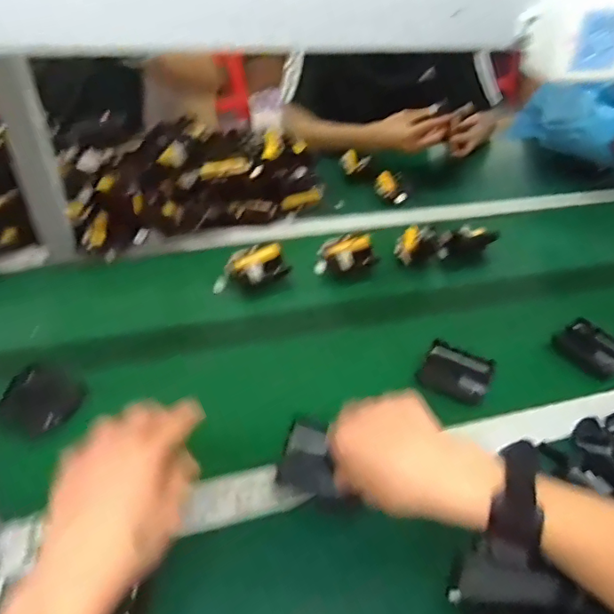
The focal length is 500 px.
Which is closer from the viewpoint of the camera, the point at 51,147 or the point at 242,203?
the point at 51,147

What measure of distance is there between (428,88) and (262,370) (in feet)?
2.604

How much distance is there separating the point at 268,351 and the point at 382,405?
300 mm

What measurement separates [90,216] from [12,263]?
130 mm

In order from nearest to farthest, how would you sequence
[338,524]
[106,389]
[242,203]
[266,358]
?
[338,524]
[106,389]
[266,358]
[242,203]

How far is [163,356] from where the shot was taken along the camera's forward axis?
2.214 ft

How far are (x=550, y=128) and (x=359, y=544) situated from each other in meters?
0.908

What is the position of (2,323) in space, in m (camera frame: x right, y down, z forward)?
(-0.480, 0.017, 0.841)

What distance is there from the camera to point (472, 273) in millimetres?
786

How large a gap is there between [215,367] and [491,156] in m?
0.872

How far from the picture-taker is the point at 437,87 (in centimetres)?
107.6

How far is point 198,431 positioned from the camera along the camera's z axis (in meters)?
0.667

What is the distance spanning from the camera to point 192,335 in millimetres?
698

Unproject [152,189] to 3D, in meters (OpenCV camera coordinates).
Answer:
(-0.246, -0.195, 0.799)

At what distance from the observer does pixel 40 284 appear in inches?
34.40

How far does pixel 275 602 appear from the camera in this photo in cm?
49.3

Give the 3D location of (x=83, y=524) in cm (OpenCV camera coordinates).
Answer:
(-14.4, 13.8, 36.4)

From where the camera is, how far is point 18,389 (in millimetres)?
581

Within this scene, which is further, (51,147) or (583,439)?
(51,147)

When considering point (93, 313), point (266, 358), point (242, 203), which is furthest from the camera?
point (93, 313)

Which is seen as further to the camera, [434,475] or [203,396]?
[203,396]

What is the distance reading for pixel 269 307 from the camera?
73.3cm

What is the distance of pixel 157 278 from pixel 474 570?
74.2 cm
